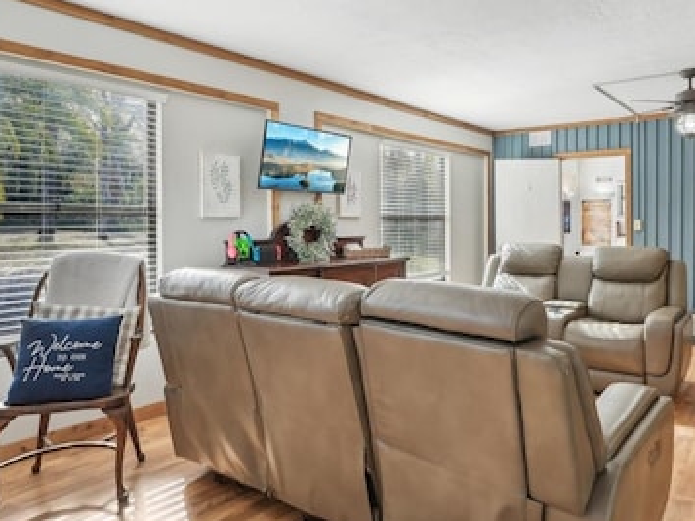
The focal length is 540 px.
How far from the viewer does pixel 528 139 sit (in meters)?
6.80

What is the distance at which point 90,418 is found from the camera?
3.55 meters

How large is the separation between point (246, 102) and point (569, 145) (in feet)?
13.9

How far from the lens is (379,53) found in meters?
3.92

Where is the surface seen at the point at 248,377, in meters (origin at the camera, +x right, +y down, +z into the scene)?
(-0.36, 0.45, 2.26)

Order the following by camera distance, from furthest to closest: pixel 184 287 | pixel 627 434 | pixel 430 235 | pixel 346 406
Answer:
pixel 430 235 → pixel 184 287 → pixel 346 406 → pixel 627 434

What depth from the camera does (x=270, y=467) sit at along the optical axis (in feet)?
7.65

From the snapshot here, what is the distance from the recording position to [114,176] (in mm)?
3608

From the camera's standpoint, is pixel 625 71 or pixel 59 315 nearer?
pixel 59 315

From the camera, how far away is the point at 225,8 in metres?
3.23

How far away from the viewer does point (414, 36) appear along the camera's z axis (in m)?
3.49

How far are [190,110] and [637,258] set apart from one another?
136 inches

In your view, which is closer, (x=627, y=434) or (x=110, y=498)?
(x=627, y=434)

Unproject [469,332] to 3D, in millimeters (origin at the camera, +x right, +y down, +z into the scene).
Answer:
(345, 197, 1476)

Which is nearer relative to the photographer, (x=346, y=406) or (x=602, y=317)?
(x=346, y=406)

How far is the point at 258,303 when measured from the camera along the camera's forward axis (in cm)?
209

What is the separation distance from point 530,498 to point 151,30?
349 centimetres

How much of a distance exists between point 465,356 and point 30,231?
2.76 metres

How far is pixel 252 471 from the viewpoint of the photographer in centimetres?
244

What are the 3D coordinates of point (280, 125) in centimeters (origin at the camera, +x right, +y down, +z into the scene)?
(-49, -105, 421)

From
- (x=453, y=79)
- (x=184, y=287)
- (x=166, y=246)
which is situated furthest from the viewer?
(x=453, y=79)

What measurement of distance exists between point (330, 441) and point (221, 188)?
8.24 feet

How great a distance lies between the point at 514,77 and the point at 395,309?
11.4ft
